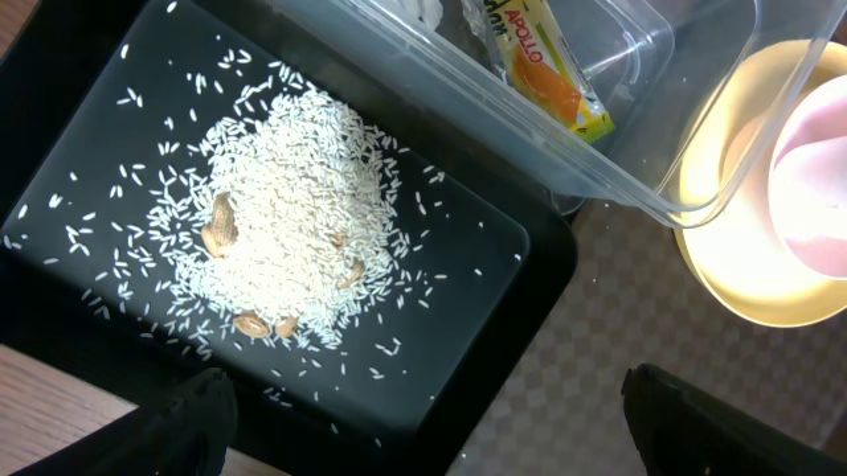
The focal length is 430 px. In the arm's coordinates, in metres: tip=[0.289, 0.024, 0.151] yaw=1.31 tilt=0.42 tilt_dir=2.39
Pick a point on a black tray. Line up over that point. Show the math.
Black tray: at (421, 423)
Spot straight below the gripper: (368, 273)
Offset right in the image ≈ 0.032 m
Offset up in the image ≈ -0.096 m
Image right, in the arm's axes = (cos(yaw), sin(yaw)) = (cos(1.31), sin(1.31)) = (0.258, 0.966)
Image up, in the arm's axes = (-sin(yaw), cos(yaw)) = (-0.966, 0.258)
Move = offset right × image right + offset up × image up = 0.032 × (0.258, 0.966) + (-0.096) × (-0.966, 0.258) = (0.101, 0.006) m
Goal = tip + move = (0.289, 0.024) + (0.101, 0.006) = (0.390, 0.030) m
Length of the move = √(0.101² + 0.006²) = 0.101 m
Lined up before the move (within 0.02 m)? 0.101 ≥ 0.02, so no
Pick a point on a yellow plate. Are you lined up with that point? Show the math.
Yellow plate: at (760, 283)
Spot straight below the gripper: (368, 273)
Offset right in the image ≈ 0.271 m
Offset up in the image ≈ -0.014 m
Image right, in the arm's axes = (cos(yaw), sin(yaw)) = (cos(1.31), sin(1.31)) = (0.258, 0.966)
Image up, in the arm's axes = (-sin(yaw), cos(yaw)) = (-0.966, 0.258)
Move = offset right × image right + offset up × image up = 0.271 × (0.258, 0.966) + (-0.014) × (-0.966, 0.258) = (0.083, 0.258) m
Goal = tip + move = (0.289, 0.024) + (0.083, 0.258) = (0.372, 0.282) m
Length of the move = √(0.083² + 0.258²) = 0.271 m
Lined up (within 0.02 m)? 0.271 ≥ 0.02, so no
